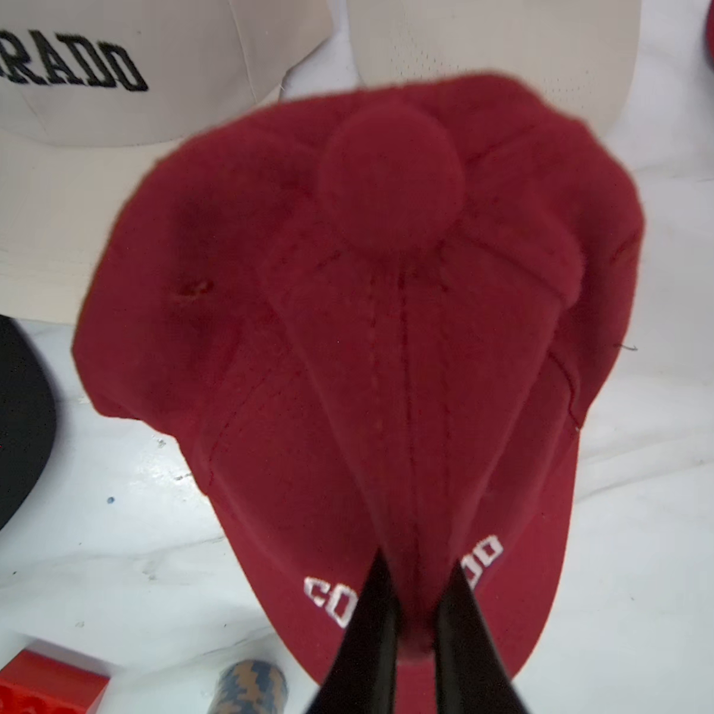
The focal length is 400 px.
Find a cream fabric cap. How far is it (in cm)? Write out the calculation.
Pixel: (564, 46)
Edges: (357, 66), (633, 66)
Apparent size = 633 - 357 = 276 px
Real size ≈ 16.5 cm
Distance from the camera = focal length * real size / apparent size = 400 * 16.5 / 276 = 23.9 cm
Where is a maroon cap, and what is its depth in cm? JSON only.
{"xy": [357, 308], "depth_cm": 6.7}
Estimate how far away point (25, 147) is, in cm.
20.8
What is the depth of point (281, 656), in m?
0.230
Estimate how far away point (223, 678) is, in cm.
22.1
